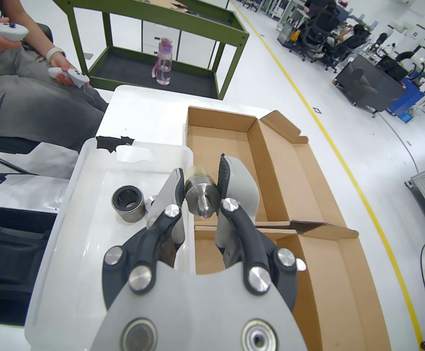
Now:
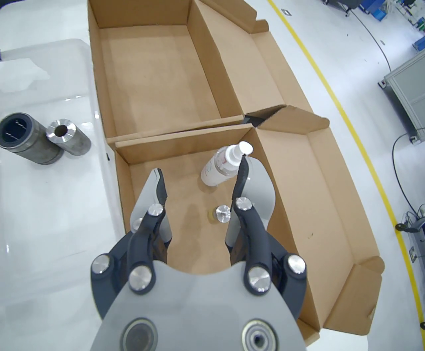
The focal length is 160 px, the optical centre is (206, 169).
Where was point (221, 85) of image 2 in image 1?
[270, 189]
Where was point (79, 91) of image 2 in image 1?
[166, 171]
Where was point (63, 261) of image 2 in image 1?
hidden
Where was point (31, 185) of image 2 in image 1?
[111, 237]
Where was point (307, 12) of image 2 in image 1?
[336, 112]
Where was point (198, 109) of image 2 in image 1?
hidden
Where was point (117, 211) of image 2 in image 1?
hidden
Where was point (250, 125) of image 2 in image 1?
[294, 231]
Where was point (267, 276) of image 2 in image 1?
on the gripper
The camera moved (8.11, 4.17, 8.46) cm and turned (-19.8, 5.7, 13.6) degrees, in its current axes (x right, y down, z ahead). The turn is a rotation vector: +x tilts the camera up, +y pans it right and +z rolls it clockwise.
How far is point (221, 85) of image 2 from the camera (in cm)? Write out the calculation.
In image 1: (270, 189)
Lens distortion: small
Without the rotation = (270, 189) rotated by (19.8, -5.7, -13.6) degrees = (250, 120)
Parallax in y = 120 − 85 = 35 px
Pixels from centre = 120 − 169 = -49 px
Depth = (focal length × move down − pixels from centre × move ahead) / parallax = (160 × 4.17 − (-49) × 8.46) / 35 = (667.2 − (-414.54)) / 35 = 1081.74 / 35 = 30.9 cm
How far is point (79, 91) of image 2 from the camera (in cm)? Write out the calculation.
In image 1: (166, 171)
Lens distortion: too large to triangulate
Depth by eye ≈ 27.4 cm
